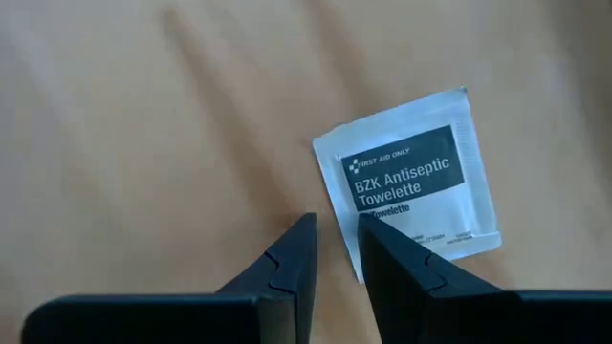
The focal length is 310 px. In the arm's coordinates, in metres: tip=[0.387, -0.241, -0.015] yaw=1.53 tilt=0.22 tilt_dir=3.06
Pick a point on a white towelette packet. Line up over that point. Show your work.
White towelette packet: pixel (406, 177)
Spot straight below the gripper: (342, 225)
Error right in the picture ≈ 0.017 m
Error up in the picture ≈ 0.020 m
Picture right, in the arm's axes = (cos(yaw), sin(yaw)) = (cos(1.53), sin(1.53)) = (0.041, 0.999)
Picture up, in the arm's axes = (-sin(yaw), cos(yaw)) = (-0.999, 0.041)
Move = error right · picture right + error up · picture up = 0.017 · (0.041, 0.999) + 0.020 · (-0.999, 0.041) = (-0.019, 0.018) m
Goal = tip + move = (0.387, -0.241) + (-0.019, 0.018) = (0.368, -0.223) m
Length of the move = √((-0.019)² + 0.018²) = 0.026 m
Already lined up (within 0.02 m)? 0.026 ≥ 0.02, so no
